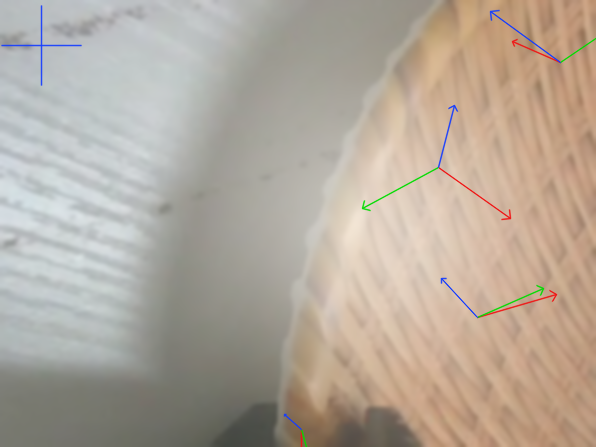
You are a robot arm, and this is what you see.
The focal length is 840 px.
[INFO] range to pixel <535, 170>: 177 mm
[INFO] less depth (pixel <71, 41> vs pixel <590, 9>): pixel <71, 41>
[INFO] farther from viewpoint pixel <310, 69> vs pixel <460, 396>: pixel <460, 396>
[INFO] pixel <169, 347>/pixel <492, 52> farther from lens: pixel <492, 52>
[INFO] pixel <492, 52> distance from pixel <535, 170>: 31 mm
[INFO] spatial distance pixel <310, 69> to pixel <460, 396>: 76 mm
